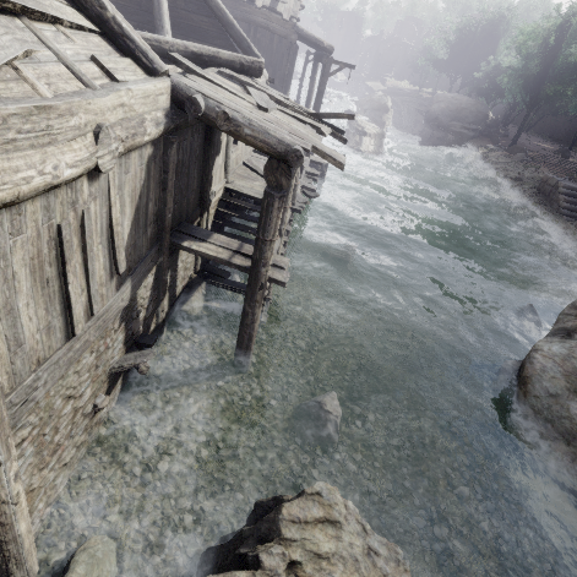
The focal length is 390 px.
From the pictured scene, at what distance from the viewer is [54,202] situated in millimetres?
4287

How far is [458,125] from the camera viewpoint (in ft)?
154

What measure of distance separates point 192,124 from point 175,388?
5.50 m

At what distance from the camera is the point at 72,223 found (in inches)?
186

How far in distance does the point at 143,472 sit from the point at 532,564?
24.5 feet

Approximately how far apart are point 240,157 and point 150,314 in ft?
26.4

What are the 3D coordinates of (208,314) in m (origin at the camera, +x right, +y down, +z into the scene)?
(-2.21, 0.73, 10.69)

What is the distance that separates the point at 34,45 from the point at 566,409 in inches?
470

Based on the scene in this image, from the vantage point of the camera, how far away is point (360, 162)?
1231 inches

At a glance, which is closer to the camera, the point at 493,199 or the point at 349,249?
the point at 349,249

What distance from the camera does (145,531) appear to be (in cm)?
593

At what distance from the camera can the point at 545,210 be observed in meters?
27.1

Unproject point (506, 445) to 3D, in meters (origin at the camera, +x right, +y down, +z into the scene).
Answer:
(5.37, 3.90, 9.77)

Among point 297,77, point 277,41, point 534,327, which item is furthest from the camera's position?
point 297,77

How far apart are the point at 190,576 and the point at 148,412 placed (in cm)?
303

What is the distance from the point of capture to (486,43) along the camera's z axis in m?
55.1

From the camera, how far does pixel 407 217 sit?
891 inches

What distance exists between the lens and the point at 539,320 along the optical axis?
1474cm

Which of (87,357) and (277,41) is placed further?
(277,41)

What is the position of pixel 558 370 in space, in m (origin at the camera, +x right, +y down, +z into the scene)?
(6.68, 2.07, 9.98)

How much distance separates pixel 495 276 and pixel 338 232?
734cm

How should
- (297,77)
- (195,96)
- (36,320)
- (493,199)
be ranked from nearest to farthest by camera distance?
(36,320) → (195,96) → (493,199) → (297,77)

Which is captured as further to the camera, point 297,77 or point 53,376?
point 297,77
